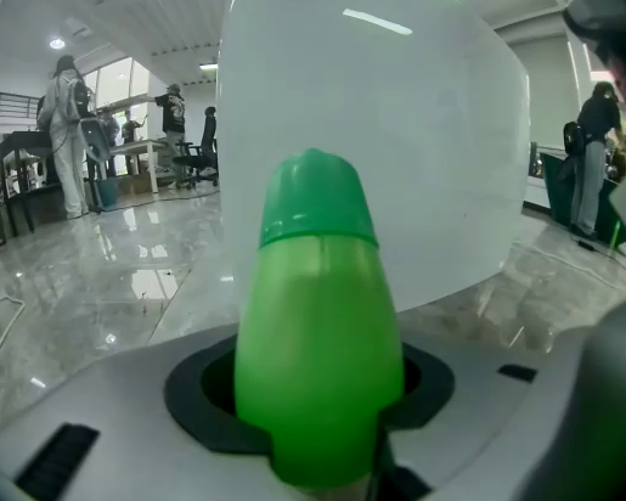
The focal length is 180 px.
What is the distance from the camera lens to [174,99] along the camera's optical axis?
176.2 cm

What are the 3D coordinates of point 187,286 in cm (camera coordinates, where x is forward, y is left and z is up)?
(35.5, 27.2, -8.5)

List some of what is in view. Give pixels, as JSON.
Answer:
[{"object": "rounded green cap", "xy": [316, 201]}, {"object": "cleaner bottle", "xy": [316, 365]}]

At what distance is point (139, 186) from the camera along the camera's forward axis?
7.194 ft

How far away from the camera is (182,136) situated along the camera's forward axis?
6.908 feet

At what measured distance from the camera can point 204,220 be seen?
813 millimetres

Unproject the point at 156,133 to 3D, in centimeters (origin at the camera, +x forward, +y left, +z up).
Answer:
(383.0, 483.3, 345.8)

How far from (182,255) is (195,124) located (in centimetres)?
573.5

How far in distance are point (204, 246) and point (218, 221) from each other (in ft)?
0.98

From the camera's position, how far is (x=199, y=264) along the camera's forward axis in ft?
1.44

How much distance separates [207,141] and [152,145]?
33.15 inches

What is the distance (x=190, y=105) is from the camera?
11.678 ft

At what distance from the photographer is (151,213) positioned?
98.2 cm

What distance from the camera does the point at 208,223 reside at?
782mm

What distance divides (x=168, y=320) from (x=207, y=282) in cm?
12.2
